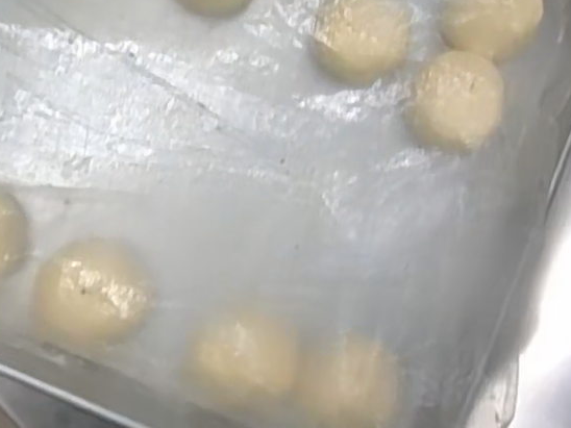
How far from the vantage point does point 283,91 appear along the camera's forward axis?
1.513 feet

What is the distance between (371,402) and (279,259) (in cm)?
10.5

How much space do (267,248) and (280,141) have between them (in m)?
0.076

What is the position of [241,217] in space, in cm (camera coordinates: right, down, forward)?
(-3.0, 0.2, 45.7)

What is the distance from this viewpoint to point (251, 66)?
18.07 inches

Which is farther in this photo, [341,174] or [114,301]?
[341,174]

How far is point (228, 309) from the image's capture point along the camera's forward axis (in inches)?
17.47

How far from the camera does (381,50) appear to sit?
0.444 metres

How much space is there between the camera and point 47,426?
0.459 metres

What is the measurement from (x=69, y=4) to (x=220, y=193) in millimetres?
169

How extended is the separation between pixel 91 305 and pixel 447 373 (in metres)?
0.223

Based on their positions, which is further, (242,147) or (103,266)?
(242,147)

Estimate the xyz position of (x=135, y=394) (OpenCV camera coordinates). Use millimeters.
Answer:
(-95, 113, 439)

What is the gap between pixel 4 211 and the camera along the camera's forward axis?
1.357ft

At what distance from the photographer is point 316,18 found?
0.444 metres

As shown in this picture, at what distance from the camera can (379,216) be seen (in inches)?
18.14

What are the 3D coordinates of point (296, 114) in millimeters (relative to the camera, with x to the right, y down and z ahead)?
(8, -70, 464)

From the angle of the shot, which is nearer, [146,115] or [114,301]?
[114,301]

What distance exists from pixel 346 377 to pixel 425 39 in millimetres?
234

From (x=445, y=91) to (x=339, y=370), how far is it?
0.639ft

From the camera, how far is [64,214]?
0.448m
